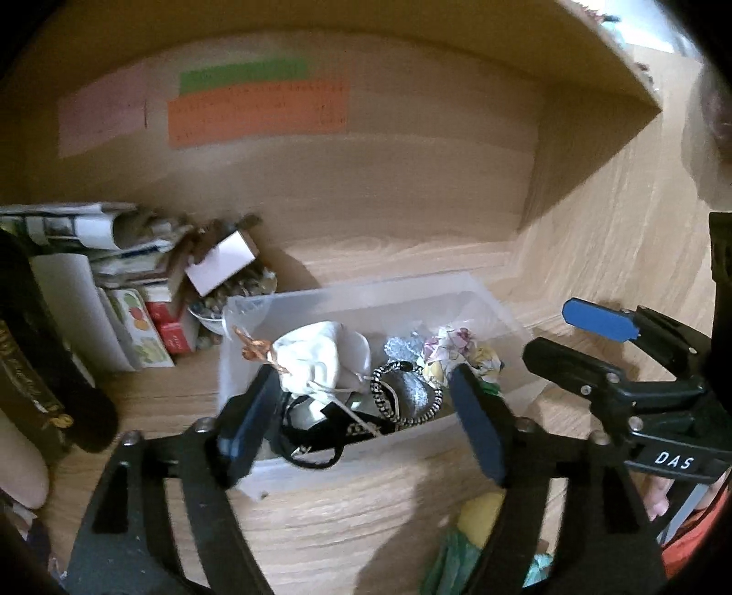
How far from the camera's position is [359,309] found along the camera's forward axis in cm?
28.2

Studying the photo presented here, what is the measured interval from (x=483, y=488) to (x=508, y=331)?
5.78 inches

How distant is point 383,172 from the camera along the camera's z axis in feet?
1.07

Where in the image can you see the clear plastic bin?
(458,293)

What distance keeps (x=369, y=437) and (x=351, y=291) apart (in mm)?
145

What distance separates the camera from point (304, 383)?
0.548 ft

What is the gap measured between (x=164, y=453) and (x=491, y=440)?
0.10m

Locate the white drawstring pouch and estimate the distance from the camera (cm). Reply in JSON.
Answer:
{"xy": [320, 362], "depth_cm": 17.7}

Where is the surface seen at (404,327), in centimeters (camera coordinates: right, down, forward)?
(4.5, 3.7, 31.8)

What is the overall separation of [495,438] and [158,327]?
293 mm

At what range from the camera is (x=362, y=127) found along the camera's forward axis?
0.28 m

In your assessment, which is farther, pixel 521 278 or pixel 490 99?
pixel 521 278

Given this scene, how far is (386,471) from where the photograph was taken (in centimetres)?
19.1

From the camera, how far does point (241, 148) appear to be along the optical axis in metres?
0.26

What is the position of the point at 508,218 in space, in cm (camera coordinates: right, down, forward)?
(24.5, -13.2, 42.2)

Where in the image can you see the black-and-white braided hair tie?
(403, 394)

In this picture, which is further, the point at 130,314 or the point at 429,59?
the point at 429,59

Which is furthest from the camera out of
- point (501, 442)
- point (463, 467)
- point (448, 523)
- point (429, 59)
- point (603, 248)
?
point (603, 248)

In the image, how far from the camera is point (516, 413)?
219mm

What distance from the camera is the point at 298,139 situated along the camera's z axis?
272 millimetres
